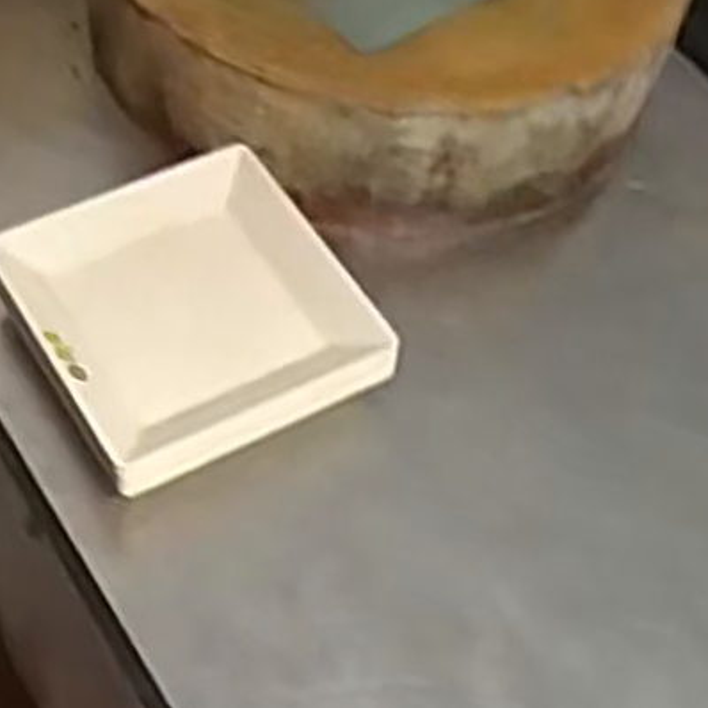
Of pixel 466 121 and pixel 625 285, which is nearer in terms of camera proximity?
pixel 466 121

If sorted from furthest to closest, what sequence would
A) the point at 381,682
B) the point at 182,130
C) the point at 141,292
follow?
1. the point at 182,130
2. the point at 141,292
3. the point at 381,682

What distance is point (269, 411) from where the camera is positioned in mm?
779

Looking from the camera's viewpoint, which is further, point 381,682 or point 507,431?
point 507,431

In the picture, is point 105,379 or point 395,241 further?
point 395,241

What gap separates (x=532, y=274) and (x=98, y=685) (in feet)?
1.74

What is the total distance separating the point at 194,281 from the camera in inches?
32.99

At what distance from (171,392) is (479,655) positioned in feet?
0.76

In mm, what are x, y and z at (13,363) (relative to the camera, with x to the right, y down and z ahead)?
(-217, 6, 839)

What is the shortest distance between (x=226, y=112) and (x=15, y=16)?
0.24 metres

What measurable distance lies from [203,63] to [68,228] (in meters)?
0.14

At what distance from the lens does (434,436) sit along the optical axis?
2.790 ft

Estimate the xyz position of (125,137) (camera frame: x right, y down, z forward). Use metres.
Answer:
(-0.165, -0.156, 0.968)

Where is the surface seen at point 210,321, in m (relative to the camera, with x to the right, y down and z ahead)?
(-0.088, -0.020, 0.820)

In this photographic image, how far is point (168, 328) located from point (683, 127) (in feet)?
1.50

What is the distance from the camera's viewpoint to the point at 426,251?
3.125ft

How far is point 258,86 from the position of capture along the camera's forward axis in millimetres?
851

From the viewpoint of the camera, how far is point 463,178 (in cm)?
90.4

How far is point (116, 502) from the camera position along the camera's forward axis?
800 mm

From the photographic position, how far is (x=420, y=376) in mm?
876

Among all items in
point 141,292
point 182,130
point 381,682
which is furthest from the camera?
point 182,130

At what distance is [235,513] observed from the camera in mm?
811

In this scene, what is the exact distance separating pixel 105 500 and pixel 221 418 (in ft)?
0.32
